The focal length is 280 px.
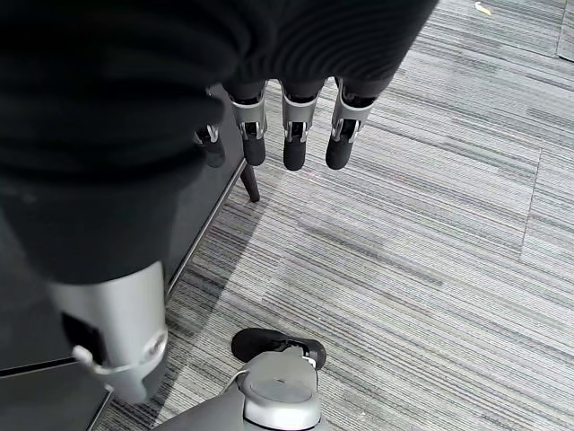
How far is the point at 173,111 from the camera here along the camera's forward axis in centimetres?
5.8

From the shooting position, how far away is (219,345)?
59.3cm

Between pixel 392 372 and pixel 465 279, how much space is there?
24.6 cm

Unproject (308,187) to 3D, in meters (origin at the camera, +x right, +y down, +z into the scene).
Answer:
(0.091, -0.101, 0.695)

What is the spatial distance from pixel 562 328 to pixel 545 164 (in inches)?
14.69

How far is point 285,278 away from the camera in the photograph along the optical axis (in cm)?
62.5

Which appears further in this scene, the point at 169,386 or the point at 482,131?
the point at 482,131

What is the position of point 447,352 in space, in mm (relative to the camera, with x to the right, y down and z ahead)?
(344, 241, 550)

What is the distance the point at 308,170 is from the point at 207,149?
0.592m

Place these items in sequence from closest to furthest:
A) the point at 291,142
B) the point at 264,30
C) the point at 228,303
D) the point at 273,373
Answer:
the point at 264,30 → the point at 291,142 → the point at 273,373 → the point at 228,303

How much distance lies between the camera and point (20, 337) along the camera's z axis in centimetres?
22.0

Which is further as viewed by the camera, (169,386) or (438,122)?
(438,122)

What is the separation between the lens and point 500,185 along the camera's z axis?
655 millimetres

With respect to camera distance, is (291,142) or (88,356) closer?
(88,356)

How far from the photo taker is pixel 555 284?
572mm

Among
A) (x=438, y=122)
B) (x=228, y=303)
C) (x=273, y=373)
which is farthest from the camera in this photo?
(x=438, y=122)

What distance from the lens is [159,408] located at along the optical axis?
564 millimetres

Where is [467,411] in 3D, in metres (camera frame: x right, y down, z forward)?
(0.362, 0.336, 0.517)

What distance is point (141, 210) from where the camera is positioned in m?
0.064

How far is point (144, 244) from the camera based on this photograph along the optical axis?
0.069 metres

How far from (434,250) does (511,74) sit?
1.848ft

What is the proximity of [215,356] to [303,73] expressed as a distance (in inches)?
23.96

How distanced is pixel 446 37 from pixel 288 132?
0.960 metres
